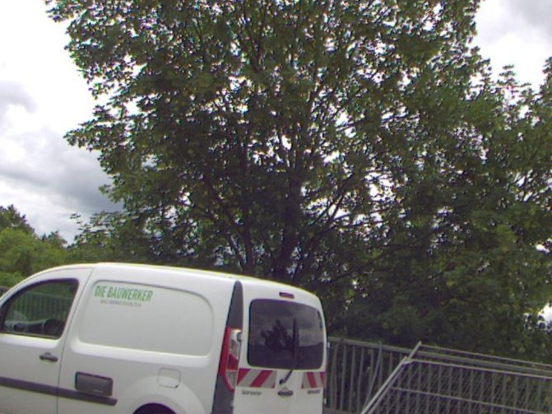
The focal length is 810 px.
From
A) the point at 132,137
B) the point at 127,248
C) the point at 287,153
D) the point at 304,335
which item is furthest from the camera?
the point at 132,137

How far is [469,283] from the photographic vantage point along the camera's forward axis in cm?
1111

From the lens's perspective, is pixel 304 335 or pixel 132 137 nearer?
pixel 304 335

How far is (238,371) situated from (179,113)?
6749 millimetres

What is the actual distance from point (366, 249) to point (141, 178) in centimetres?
456

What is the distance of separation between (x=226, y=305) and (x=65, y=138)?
8.30 metres

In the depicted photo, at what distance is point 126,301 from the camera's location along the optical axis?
6.91 meters

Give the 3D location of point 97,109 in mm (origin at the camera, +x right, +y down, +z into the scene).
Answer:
(-2904, -1509, 13555)

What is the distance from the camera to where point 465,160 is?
44.8ft

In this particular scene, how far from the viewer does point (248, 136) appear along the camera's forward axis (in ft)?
43.7

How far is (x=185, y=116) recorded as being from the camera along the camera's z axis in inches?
544

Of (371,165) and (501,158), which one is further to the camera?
(371,165)

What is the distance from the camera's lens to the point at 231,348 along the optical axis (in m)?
6.20

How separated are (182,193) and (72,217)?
112 inches

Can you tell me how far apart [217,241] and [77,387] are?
11667mm

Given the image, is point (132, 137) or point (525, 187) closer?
point (525, 187)

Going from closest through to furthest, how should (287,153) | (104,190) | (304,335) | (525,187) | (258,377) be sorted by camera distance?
1. (258,377)
2. (304,335)
3. (525,187)
4. (287,153)
5. (104,190)

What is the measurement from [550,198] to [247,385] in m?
7.37

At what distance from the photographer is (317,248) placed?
15.6 m

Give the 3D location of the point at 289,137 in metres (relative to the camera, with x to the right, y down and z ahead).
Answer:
(0.25, -1.13, 14.31)

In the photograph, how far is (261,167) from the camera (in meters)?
16.0

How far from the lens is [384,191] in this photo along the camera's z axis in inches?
634

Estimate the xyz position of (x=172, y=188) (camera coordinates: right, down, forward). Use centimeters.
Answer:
(-198, -32, 1576)
